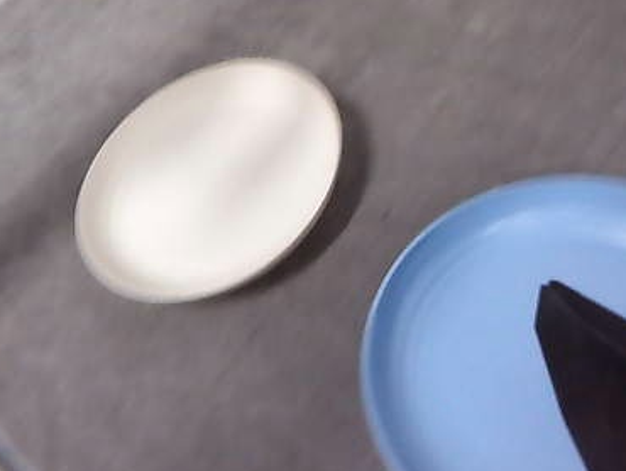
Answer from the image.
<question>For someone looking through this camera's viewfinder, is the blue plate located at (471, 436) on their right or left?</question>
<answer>right</answer>
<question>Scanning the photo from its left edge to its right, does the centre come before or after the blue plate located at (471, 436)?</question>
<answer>before</answer>
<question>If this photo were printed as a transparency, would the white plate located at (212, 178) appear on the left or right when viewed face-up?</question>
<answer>left</answer>
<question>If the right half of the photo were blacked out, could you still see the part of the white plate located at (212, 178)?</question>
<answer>yes</answer>
